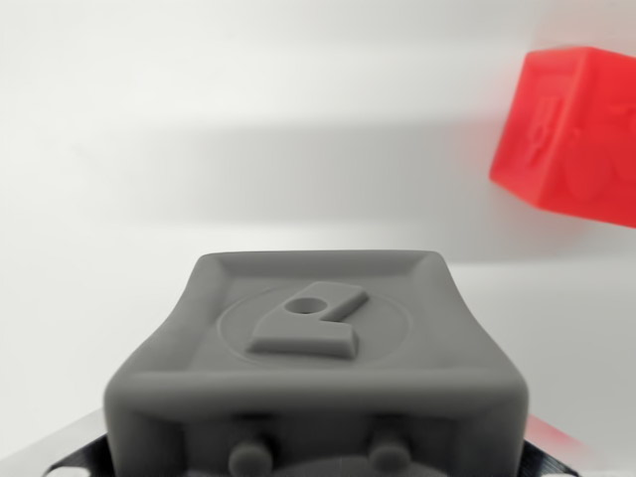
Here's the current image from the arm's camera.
The distance between the lens and the spot at [610, 276] is 23.6 cm.
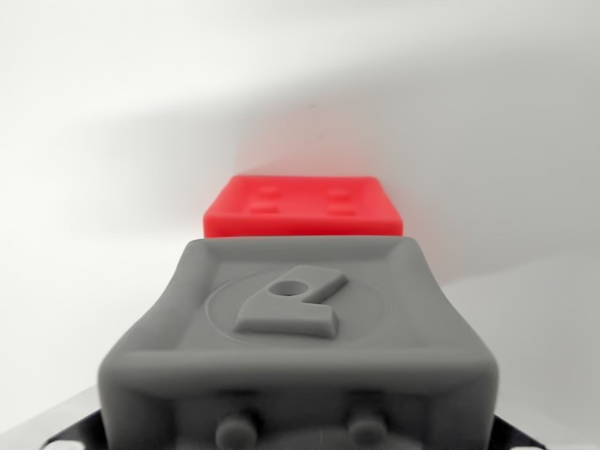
The distance between the lens and the spot at [299, 403] is 7.1 cm.
